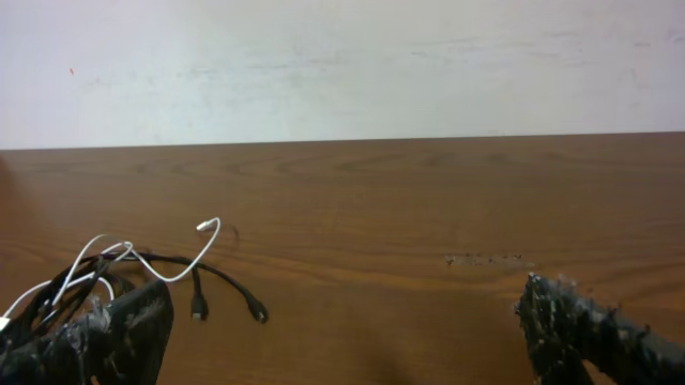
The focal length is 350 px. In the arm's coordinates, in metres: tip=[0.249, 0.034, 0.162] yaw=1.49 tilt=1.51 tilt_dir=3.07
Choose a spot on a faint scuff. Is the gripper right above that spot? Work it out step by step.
Faint scuff: at (483, 258)
Spot straight below the gripper: below the image
Gap right in the image: about 0.117 m
Gap up in the image: about 0.202 m
Image right, in the arm's axes = (cos(yaw), sin(yaw)) = (cos(1.49), sin(1.49)) = (0.081, 0.997)
Image up, in the arm's axes = (-sin(yaw), cos(yaw)) = (-0.997, 0.081)
Move = gap right * image right + gap up * image up = 0.117 * (0.081, 0.997) + 0.202 * (-0.997, 0.081) = (-0.192, 0.133) m
Target = tip + move = (0.249, 0.034) + (-0.192, 0.133) = (0.057, 0.167) m
Length of the move = sqrt((-0.192)^2 + 0.133^2) = 0.234 m
Lined up (within 0.02 m)? 0.234 >= 0.02, so no
